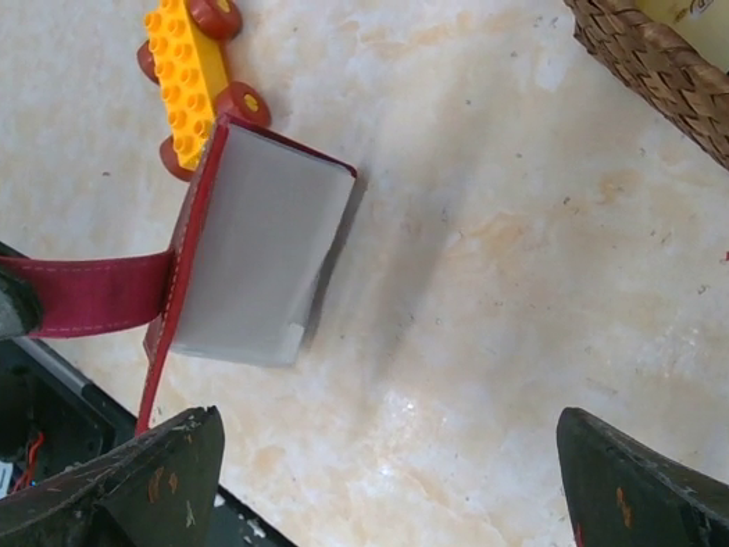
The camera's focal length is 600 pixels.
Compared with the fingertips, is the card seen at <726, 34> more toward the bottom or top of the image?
The card seen at <726, 34> is closer to the top edge than the fingertips.
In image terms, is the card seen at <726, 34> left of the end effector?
nope
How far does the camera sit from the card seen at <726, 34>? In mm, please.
It's roughly 197 mm from the lens.
